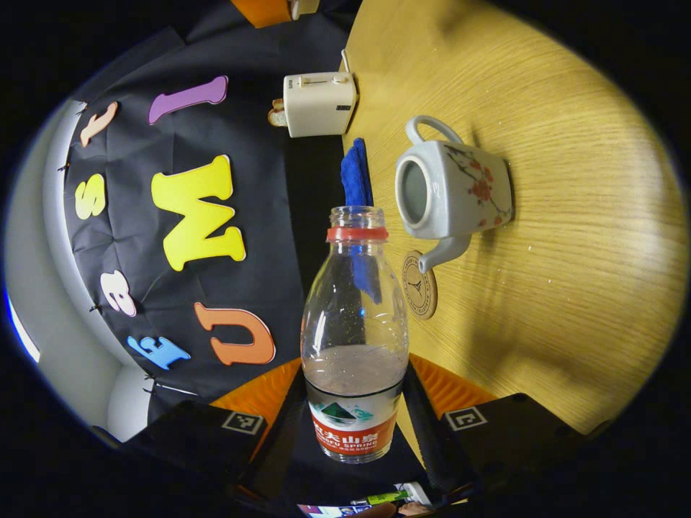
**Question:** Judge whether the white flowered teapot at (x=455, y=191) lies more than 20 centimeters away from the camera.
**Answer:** no

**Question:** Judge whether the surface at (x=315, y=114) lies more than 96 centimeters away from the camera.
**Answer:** no

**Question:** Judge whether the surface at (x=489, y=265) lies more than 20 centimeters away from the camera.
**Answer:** no

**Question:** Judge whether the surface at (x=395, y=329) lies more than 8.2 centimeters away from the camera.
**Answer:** yes

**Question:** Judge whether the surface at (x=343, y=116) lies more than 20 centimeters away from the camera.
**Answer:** yes

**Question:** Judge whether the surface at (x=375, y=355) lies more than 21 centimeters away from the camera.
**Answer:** no

